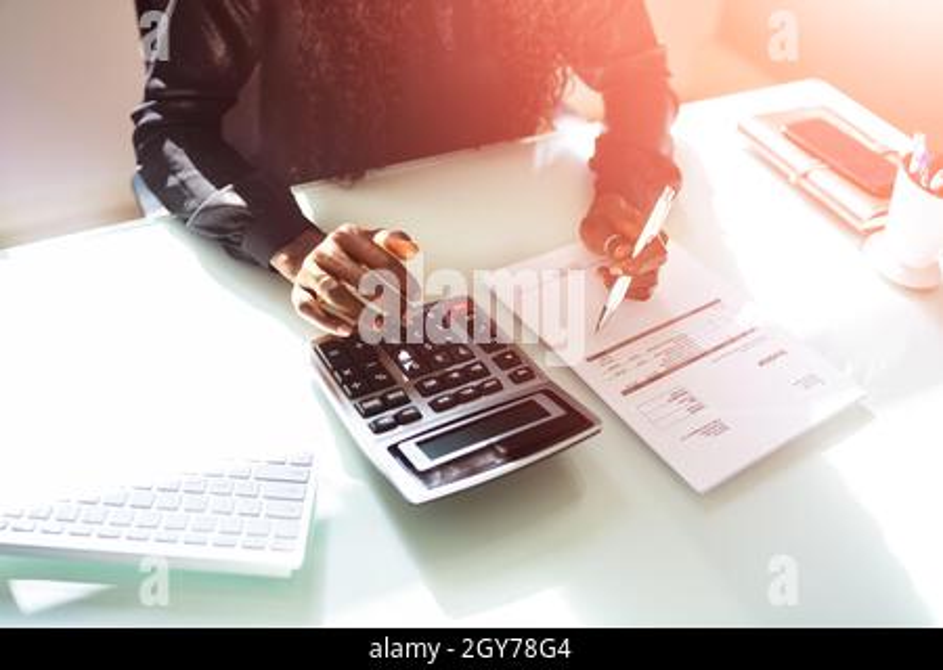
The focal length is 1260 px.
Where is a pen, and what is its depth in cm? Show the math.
Position in the image: (638, 250)
Endpoints: (596, 331), (671, 187)
Span in pixels = sqrt((671 - 596)^2 + (331 - 187)^2) = 162 px
Real span ≈ 12.0 cm
Depth = focal length * real span / span in pixels = 1260 * 12.0 / 162 = 93.3 cm
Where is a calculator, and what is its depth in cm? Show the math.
Position in the image: (447, 400)
Endpoints: (315, 375), (596, 432)
Span in pixels = sqrt((596 - 315)^2 + (432 - 375)^2) = 287 px
Real span ≈ 19.0 cm
Depth = focal length * real span / span in pixels = 1260 * 19.0 / 287 = 83.4 cm
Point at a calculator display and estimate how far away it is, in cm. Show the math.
Position in the image: (483, 430)
Endpoints: (422, 451), (543, 409)
Span in pixels = sqrt((543 - 422)^2 + (451 - 409)^2) = 128 px
Real span ≈ 8.4 cm
Depth = focal length * real span / span in pixels = 1260 * 8.4 / 128 = 82.7 cm
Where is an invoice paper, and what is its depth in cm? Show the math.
Position in the image: (680, 363)
Endpoints: (491, 275), (814, 426)
Span in pixels = sqrt((814 - 491)^2 + (426 - 275)^2) = 357 px
Real span ≈ 25.8 cm
Depth = focal length * real span / span in pixels = 1260 * 25.8 / 357 = 91.1 cm
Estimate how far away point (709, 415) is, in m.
0.874
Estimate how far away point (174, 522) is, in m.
0.768
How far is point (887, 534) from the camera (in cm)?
81.5
